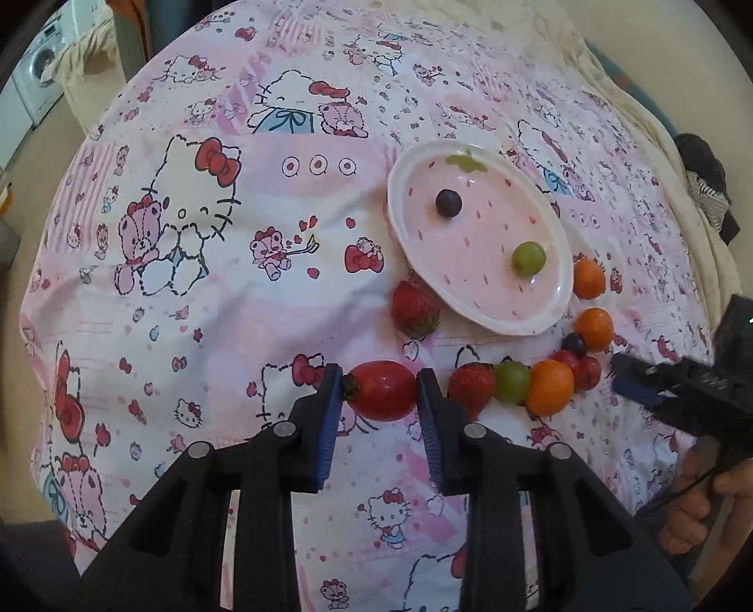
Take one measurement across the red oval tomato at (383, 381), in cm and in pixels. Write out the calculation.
True size ≈ 2.7 cm
Edge pixels: (380, 421), (385, 360)
Size in the image = √((385 - 380)² + (421 - 360)²) = 61 px
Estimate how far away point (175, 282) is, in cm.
15.6
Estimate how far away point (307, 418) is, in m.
0.083
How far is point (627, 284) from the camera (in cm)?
27.1
